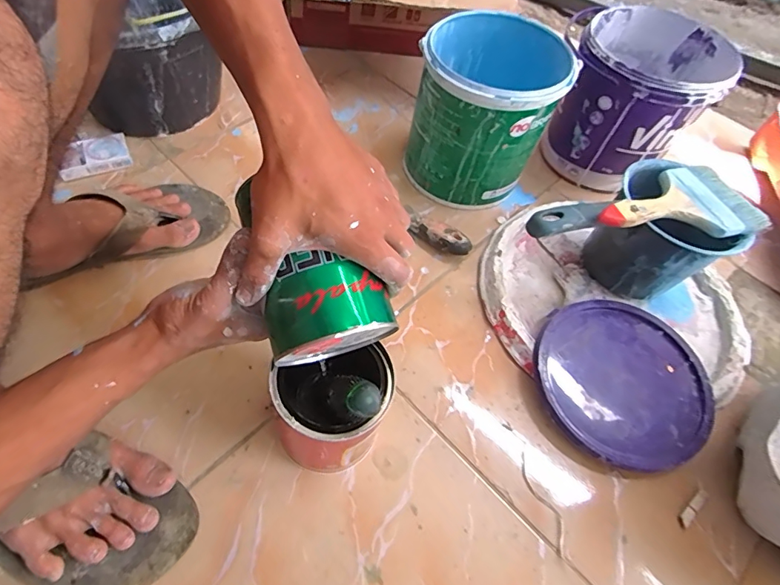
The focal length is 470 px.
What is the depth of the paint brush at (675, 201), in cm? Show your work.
Edges: (528, 221), (769, 221)
True size across the view: about 25.4 cm
Size in the image = 769 - 528 = 241 px
Distance from the camera = focal length * true size / size in the image = 470 * 25.4 / 241 = 49.5 cm
